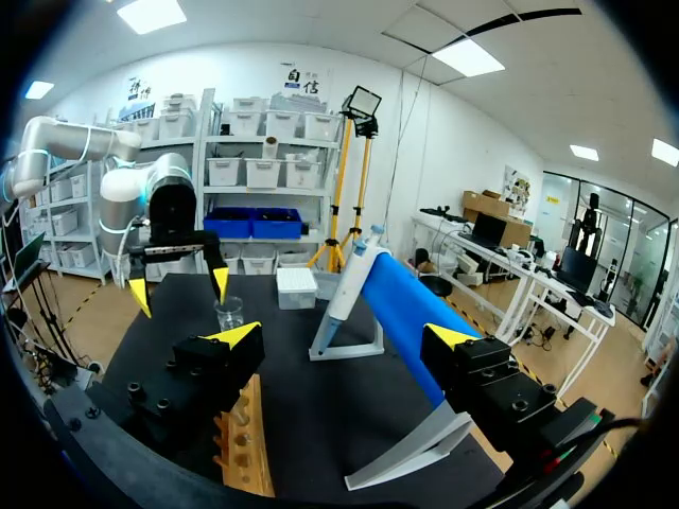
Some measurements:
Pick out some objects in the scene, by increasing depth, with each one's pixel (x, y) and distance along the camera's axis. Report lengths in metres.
- white storage bin: [297, 287], 0.578 m
- white storage bin: [175, 124], 1.278 m
- white storage bin: [240, 104], 1.442 m
- white storage bin: [246, 123], 1.522 m
- white storage bin: [221, 171], 1.538 m
- white storage bin: [261, 173], 1.573 m
- white storage bin: [280, 124], 1.575 m
- blue plastic bin: [228, 222], 1.621 m
- white storage bin: [317, 126], 1.644 m
- white storage bin: [299, 174], 1.724 m
- blue plastic bin: [262, 228], 1.727 m
- black laptop: [487, 231], 1.763 m
- white storage bin: [257, 259], 1.896 m
- white storage bin: [230, 252], 2.059 m

